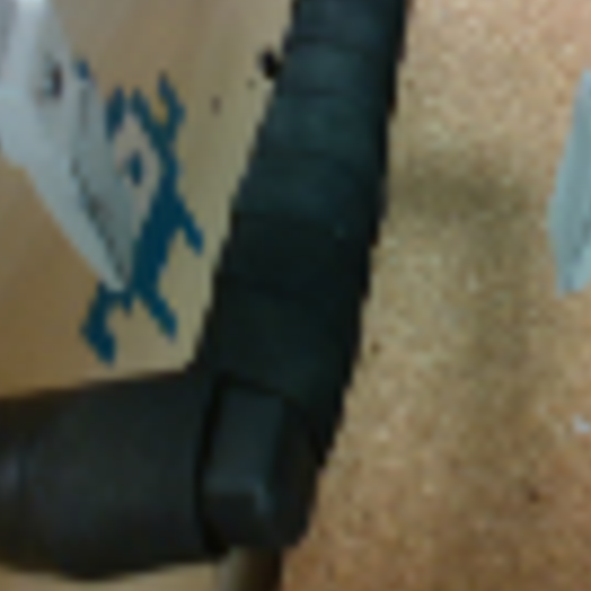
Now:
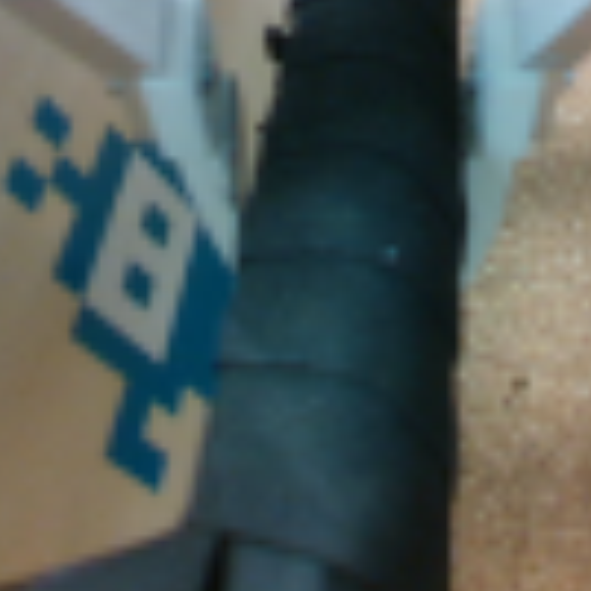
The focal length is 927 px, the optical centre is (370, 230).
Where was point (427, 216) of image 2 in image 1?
[361, 208]
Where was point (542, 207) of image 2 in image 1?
[418, 214]
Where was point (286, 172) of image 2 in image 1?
[275, 161]
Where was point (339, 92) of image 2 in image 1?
[316, 115]
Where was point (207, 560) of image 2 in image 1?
[204, 384]
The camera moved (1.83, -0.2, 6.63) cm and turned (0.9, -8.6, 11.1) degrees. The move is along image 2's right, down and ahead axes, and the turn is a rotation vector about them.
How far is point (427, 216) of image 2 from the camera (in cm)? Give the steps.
In image 1: (361, 208)
Lens distortion: small
With the camera's turn undone = (361, 208) rotated by (-0.9, 8.6, -11.1) degrees = (497, 211)
Disparity in x = 497 − 427 = 70 px
Pixels from centre = 497 − 370 = 127 px
Depth = (focal length × move right − pixels from centre × move ahead) ÷ disparity = (927 × 1.83 − 127 × 6.63) ÷ 70 = (1696.41 − 842.01) ÷ 70 = 854.4 ÷ 70 = 12.2 cm
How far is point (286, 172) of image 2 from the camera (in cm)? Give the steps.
In image 1: (275, 161)
Lens distortion: small
With the camera's turn undone = (275, 161) rotated by (-0.9, 8.6, -11.1) degrees = (404, 182)
Disparity in x = 404 − 286 = 118 px
Pixels from centre = 404 − 370 = 34 px
Depth = (focal length × move right − pixels from centre × move ahead) ÷ disparity = (927 × 1.83 − 34 × 6.63) ÷ 118 = (1696.41 − 225.42) ÷ 118 = 1470.99 ÷ 118 = 12.5 cm
